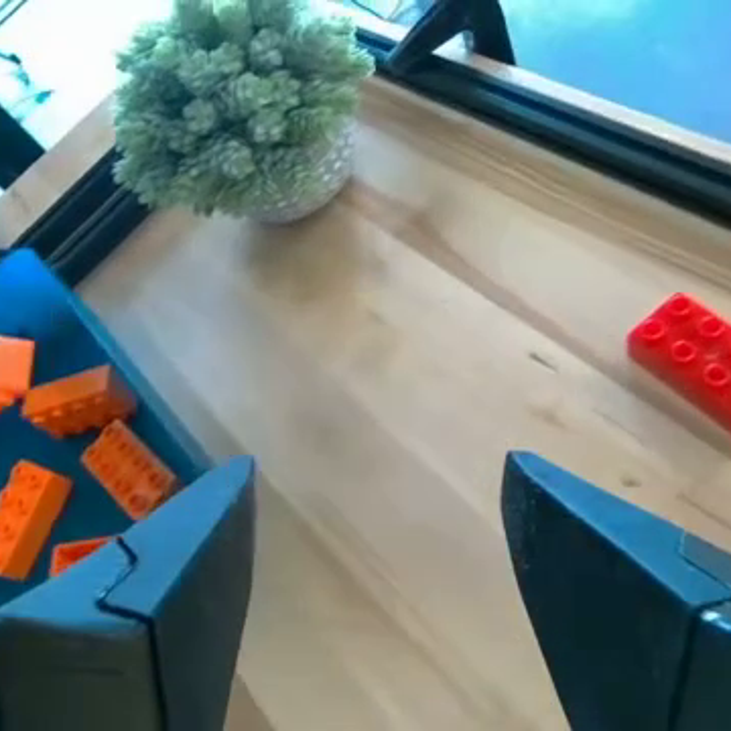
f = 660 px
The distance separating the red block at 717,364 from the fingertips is 23.1 cm.
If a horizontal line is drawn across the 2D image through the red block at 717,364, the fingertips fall below it.
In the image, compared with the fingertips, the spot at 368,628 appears lower.
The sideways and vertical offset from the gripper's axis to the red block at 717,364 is 15.7 cm to the right and 4.1 cm down.
